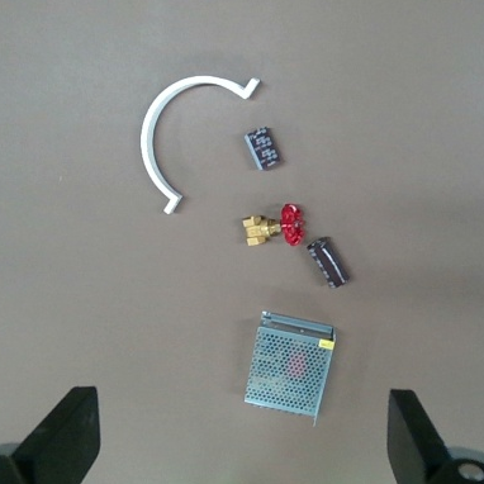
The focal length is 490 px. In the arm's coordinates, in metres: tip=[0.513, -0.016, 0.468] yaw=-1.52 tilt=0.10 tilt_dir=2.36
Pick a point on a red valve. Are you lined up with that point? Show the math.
Red valve: pixel (290, 213)
Spot straight below the gripper: (293, 226)
Gap right in the picture ≈ -0.002 m
Gap up in the picture ≈ 0.014 m
Picture right, in the arm's axes = (cos(yaw), sin(yaw)) = (cos(-1.52), sin(-1.52)) = (0.051, -0.999)
Picture up, in the arm's axes = (-sin(yaw), cos(yaw)) = (0.999, 0.051)
Move = gap right × picture right + gap up × picture up = -0.002 × (0.051, -0.999) + 0.014 × (0.999, 0.051) = (0.014, 0.003) m
Target = tip + move = (0.513, -0.016) + (0.014, 0.003) = (0.527, -0.013) m
Distance to move = √(0.014² + 0.003²) = 0.014 m
Lined up (within 0.02 m)? 0.014 < 0.02, so yes
